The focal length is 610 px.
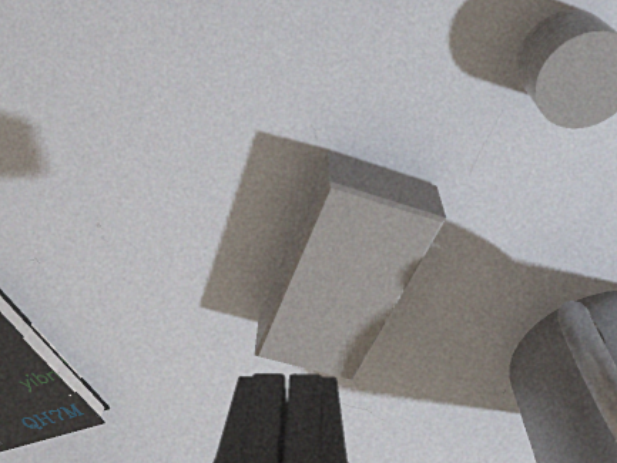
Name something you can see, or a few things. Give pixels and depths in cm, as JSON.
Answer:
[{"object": "block", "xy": [346, 265], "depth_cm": 20.3}, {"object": "cap", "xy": [577, 69], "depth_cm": 16.5}, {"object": "mug", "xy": [574, 419], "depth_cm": 20.9}]

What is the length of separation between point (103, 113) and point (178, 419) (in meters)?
0.155

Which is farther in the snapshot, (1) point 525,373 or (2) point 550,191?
(1) point 525,373

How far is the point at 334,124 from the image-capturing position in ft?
0.650

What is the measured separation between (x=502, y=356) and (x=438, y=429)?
0.055 m

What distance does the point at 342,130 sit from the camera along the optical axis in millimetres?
199

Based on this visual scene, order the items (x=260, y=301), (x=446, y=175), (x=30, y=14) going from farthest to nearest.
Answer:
1. (x=260, y=301)
2. (x=446, y=175)
3. (x=30, y=14)

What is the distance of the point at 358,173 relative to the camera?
19.6 cm

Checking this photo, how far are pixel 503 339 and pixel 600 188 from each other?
7.7 cm

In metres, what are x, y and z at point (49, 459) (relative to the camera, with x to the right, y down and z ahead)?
(-0.131, 0.115, 0.306)

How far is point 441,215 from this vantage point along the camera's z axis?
19.3 centimetres

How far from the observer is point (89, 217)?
0.221 meters

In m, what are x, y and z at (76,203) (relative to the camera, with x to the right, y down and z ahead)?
(-0.083, -0.010, 0.217)

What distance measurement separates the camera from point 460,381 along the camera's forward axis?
268 millimetres

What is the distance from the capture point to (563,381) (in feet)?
0.725

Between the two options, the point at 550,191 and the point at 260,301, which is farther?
the point at 260,301

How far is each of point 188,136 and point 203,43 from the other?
3.2cm

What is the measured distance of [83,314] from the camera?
24.8cm
